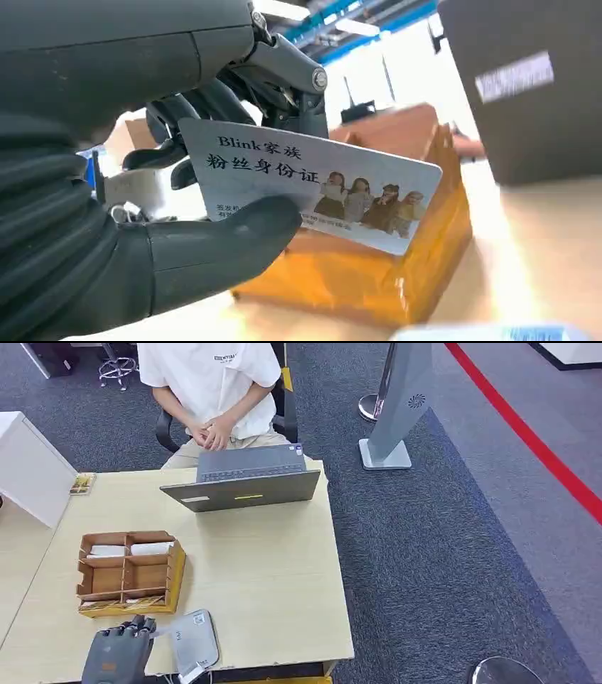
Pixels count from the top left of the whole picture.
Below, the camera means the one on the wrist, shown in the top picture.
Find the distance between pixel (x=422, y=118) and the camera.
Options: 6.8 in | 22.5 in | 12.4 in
12.4 in
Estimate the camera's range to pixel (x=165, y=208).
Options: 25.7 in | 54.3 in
54.3 in
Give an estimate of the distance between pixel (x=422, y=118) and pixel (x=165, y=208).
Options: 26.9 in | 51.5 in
51.5 in
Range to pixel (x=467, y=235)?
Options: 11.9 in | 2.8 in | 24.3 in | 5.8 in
11.9 in
